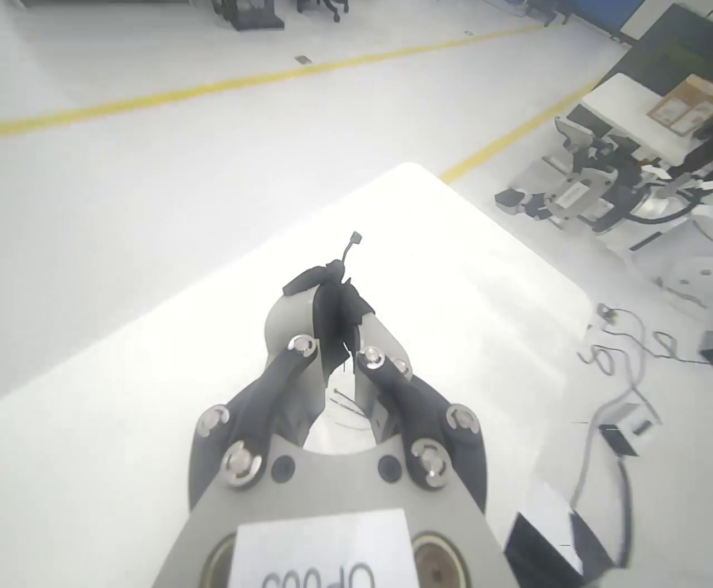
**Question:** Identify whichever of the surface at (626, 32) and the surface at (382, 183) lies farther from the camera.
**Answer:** surface at (626, 32)

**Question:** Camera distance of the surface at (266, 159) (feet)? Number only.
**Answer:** 5.0

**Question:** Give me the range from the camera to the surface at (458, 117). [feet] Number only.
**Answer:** 7.5

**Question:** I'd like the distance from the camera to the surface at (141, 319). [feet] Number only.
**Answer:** 1.3

